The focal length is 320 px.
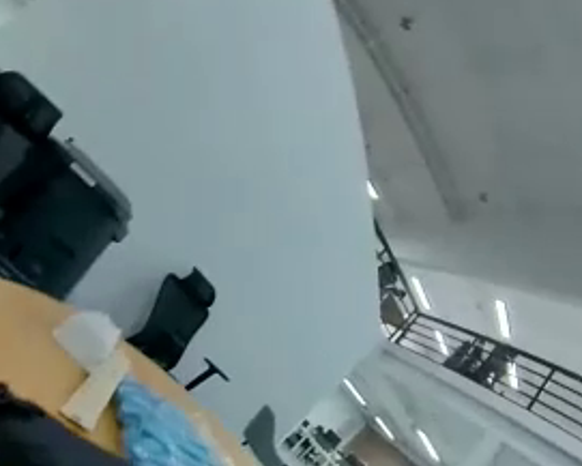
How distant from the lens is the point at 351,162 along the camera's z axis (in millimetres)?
2802

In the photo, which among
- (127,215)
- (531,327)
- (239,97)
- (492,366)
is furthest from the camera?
(531,327)

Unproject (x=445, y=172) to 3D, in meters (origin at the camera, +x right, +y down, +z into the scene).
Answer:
(2.794, -1.196, 6.006)

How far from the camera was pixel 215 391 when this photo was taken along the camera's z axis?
2.365 meters

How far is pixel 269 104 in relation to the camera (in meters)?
2.421

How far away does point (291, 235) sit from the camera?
2.584 meters

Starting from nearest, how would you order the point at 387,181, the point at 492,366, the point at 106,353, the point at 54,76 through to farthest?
the point at 106,353, the point at 54,76, the point at 492,366, the point at 387,181

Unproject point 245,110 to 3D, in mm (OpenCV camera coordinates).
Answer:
(-296, -866, 2339)

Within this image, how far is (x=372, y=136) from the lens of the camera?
6.779 m

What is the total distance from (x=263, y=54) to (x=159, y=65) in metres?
0.725

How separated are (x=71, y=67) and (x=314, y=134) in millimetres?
1718

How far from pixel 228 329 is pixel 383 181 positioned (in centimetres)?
584.6

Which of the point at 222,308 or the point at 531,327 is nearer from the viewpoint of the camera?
the point at 222,308

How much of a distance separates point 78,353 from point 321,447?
6974 mm

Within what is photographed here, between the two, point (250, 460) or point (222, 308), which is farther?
point (222, 308)

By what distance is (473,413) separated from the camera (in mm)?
3391

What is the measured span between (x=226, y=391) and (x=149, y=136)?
79.73 inches

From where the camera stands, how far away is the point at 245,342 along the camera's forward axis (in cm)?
246.9

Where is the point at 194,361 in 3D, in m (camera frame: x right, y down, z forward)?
(-0.739, 0.959, 2.256)

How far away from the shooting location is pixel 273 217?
98.33 inches

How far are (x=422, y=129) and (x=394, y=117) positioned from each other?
556 mm

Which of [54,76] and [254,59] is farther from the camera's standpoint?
[254,59]

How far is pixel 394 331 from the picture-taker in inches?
211.37
